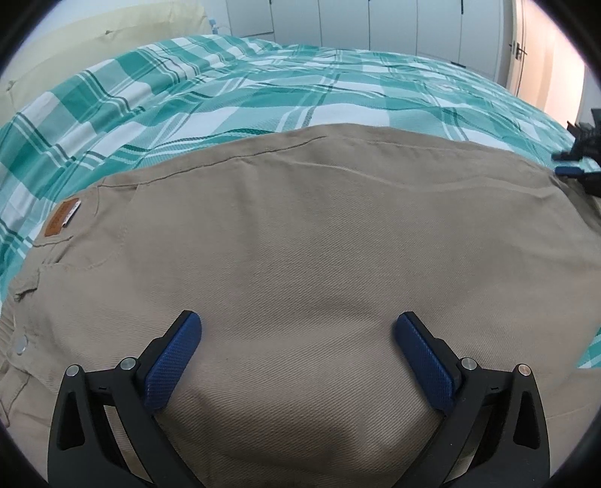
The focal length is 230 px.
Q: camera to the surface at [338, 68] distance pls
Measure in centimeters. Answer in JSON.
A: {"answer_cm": 46.4}
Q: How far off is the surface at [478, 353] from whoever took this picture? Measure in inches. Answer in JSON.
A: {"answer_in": 2.8}
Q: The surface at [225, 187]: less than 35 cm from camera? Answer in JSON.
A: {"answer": true}
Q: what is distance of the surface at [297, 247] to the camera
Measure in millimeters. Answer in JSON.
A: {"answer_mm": 113}
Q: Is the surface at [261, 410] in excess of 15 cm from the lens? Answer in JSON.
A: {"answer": false}
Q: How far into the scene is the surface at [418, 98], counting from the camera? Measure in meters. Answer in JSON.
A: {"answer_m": 0.264}
